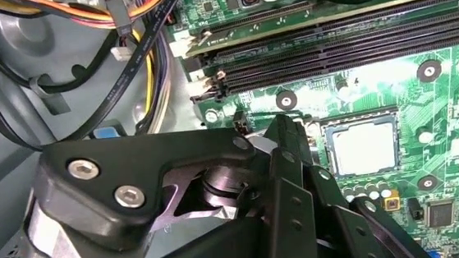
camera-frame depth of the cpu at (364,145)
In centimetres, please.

around 18.6 centimetres

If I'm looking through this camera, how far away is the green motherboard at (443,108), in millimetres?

around 177 millimetres

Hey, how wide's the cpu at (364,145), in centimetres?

around 3.8 centimetres

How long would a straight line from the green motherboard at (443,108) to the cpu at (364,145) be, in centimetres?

around 4.7 centimetres

